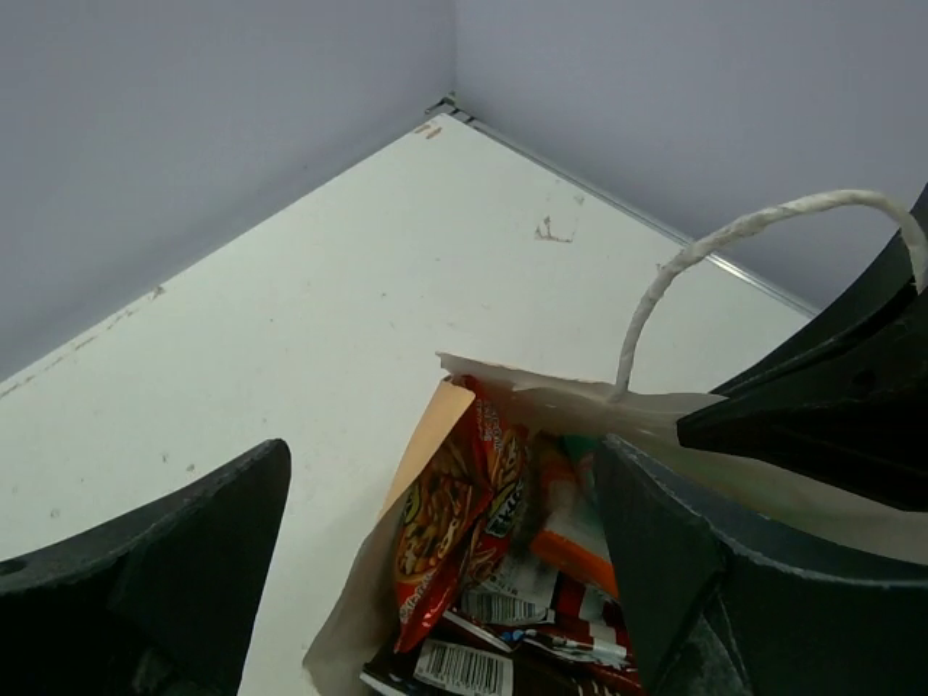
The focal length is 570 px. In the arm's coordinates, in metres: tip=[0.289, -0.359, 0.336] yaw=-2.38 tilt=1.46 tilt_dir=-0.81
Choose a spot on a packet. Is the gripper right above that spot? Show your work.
Packet: pixel (466, 503)
Going straight down, the gripper lands at: (450, 556)
Error right in the picture ≈ 0.006 m
Error up in the picture ≈ 0.021 m
Picture right, in the arm's axes = (cos(yaw), sin(yaw)) = (cos(-2.38), sin(-2.38)) = (-0.724, -0.690)
Picture up, in the arm's axes = (-sin(yaw), cos(yaw)) = (0.690, -0.724)
Move = error right × picture right + error up × picture up = 0.006 × (-0.724, -0.690) + 0.021 × (0.690, -0.724) = (0.010, -0.019) m
Goal = tip + move = (0.289, -0.359) + (0.010, -0.019) = (0.299, -0.378) m
Length of the move = √(0.010² + (-0.019)²) = 0.021 m
Lined up (within 0.02 m)? 0.021 ≥ 0.02, so no
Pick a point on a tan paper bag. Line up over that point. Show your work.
Tan paper bag: pixel (543, 402)
Going straight down, the gripper lands at: (450, 556)
Error right in the picture ≈ 0.038 m
Error up in the picture ≈ 0.054 m
Picture right, in the arm's axes = (cos(yaw), sin(yaw)) = (cos(-2.38), sin(-2.38)) = (-0.724, -0.690)
Picture up, in the arm's axes = (-sin(yaw), cos(yaw)) = (0.690, -0.724)
Move = error right × picture right + error up × picture up = 0.038 × (-0.724, -0.690) + 0.054 × (0.690, -0.724) = (0.010, -0.065) m
Goal = tip + move = (0.289, -0.359) + (0.010, -0.065) = (0.299, -0.424) m
Length of the move = √(0.010² + (-0.065)²) = 0.066 m
Lined up before the move (within 0.02 m)? 0.066 ≥ 0.02, so no
